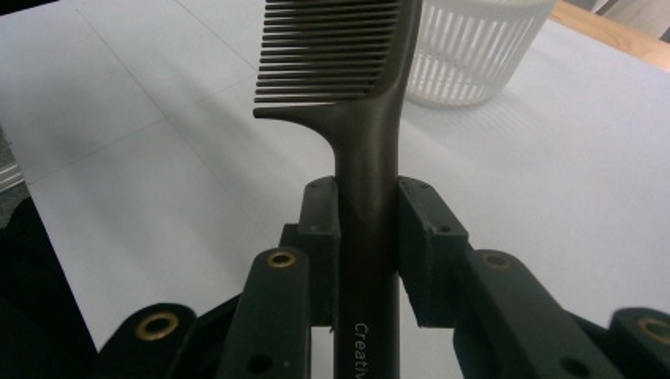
Query: What's the camera's distance to point [607, 270]? A rough figure will do.
Result: About 215 mm.
Query: What's the camera's distance to point [438, 112]? A rough figure will do.
Result: About 294 mm.
Query: What's the camera's distance to point [346, 123]? A rough figure will do.
Result: About 87 mm.
Query: What's the camera's distance to point [41, 270]? A rough figure will do.
Result: About 271 mm.
Query: What's the camera's distance to point [538, 262]? A rough figure will do.
Result: About 218 mm.
Query: What's the camera's distance to point [307, 163]? A rough figure will do.
Result: About 262 mm.
Query: Point [648, 75] is how far from the camera? A rough figure will do.
Result: About 327 mm.
Query: Now find how far point [307, 163] is from point [41, 270]. A rough figure will do.
Result: About 229 mm.
